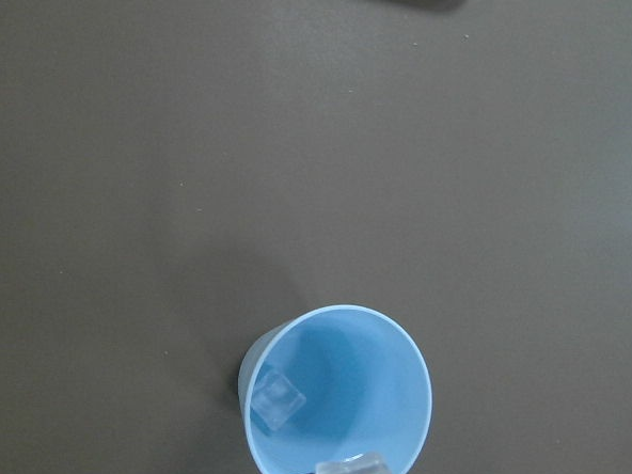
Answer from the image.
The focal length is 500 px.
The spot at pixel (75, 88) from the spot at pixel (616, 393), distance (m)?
0.384 m
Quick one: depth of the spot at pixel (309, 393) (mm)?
262 mm
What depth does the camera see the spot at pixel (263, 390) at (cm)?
25.4 cm
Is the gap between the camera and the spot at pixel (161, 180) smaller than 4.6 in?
no
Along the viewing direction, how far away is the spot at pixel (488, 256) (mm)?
319 mm
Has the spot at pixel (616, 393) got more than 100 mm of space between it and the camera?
yes
